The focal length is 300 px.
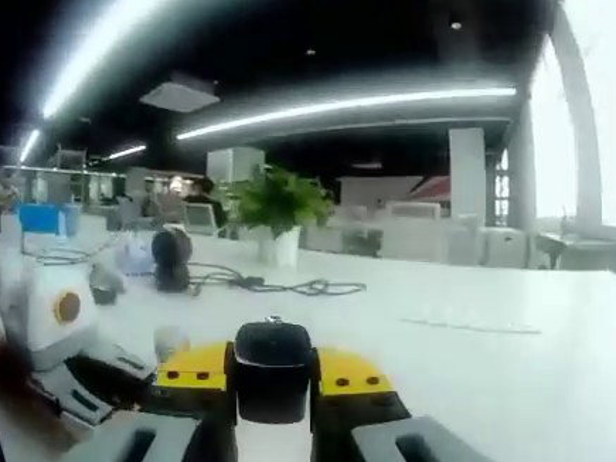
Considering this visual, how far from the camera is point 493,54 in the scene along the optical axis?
2.451 m

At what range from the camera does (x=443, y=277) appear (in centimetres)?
86.4

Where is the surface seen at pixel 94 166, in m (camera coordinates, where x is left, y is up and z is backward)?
(3.737, 1.055, -4.186)

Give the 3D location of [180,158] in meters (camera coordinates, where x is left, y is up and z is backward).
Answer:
(2.323, 1.310, -5.005)

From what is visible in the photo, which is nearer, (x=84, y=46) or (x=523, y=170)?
(x=84, y=46)

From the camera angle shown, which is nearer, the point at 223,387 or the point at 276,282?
the point at 223,387

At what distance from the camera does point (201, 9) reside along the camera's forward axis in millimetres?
2006

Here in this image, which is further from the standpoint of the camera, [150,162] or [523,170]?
[150,162]

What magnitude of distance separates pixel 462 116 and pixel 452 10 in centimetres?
272.6

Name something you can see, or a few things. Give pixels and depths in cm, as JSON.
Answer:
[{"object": "potted plant", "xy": [275, 209], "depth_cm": 90.7}, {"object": "small black cap", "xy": [275, 366], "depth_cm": 9.2}]

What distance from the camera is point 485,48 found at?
2391 millimetres

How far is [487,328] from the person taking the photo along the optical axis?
43.9cm

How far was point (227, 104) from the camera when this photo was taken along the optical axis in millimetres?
4169

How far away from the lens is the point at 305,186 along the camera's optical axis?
0.935 metres

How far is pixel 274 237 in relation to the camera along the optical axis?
37.21 inches

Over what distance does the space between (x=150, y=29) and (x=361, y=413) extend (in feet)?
10.772

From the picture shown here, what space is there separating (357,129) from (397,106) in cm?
100.3

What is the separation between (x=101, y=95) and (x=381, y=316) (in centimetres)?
475.2
